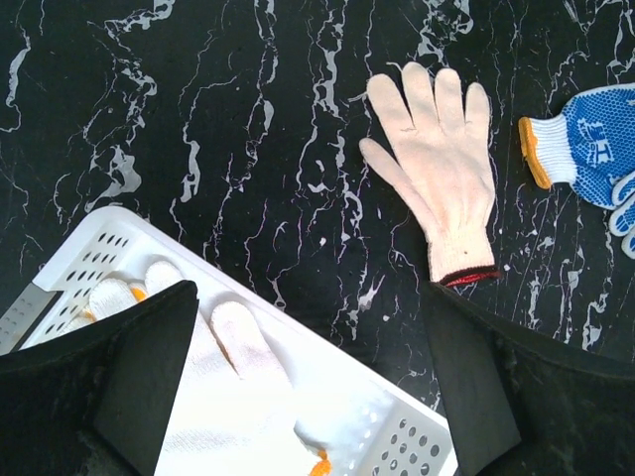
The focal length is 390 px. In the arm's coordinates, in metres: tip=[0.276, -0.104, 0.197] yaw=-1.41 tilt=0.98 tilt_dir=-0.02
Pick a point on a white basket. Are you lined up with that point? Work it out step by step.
White basket: pixel (375, 430)
Where the gripper would land if lowered straight down: (255, 281)
Error right in the image ≈ 0.104 m
Error up in the image ≈ -0.129 m
Image right, in the arm's axes = (cos(yaw), sin(yaw)) = (cos(-1.41), sin(-1.41)) = (0.160, -0.987)
Image up, in the arm's axes = (-sin(yaw), cos(yaw)) = (0.987, 0.160)
Move = error right × image right + error up × image up = 0.104 × (0.160, -0.987) + (-0.129) × (0.987, 0.160) = (-0.111, -0.123) m
Target = tip + move = (0.276, -0.104) + (-0.111, -0.123) = (0.165, -0.227) m
Distance to move = √((-0.111)² + (-0.123)²) = 0.166 m
Lined up (within 0.02 m)? 0.166 ≥ 0.02, so no
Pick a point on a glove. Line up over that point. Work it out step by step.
Glove: pixel (440, 174)
Where the gripper would land if lowered straight down: (255, 281)
Error right in the image ≈ 0.166 m
Error up in the image ≈ 0.098 m
Image right, in the arm's axes = (cos(yaw), sin(yaw)) = (cos(-1.41), sin(-1.41)) = (0.160, -0.987)
Image up, in the arm's axes = (-sin(yaw), cos(yaw)) = (0.987, 0.160)
Move = error right × image right + error up × image up = 0.166 × (0.160, -0.987) + 0.098 × (0.987, 0.160) = (0.123, -0.148) m
Target = tip + move = (0.276, -0.104) + (0.123, -0.148) = (0.399, -0.252) m
Distance to move = √(0.123² + (-0.148)²) = 0.192 m
Lined up already (within 0.02 m)? 0.192 ≥ 0.02, so no
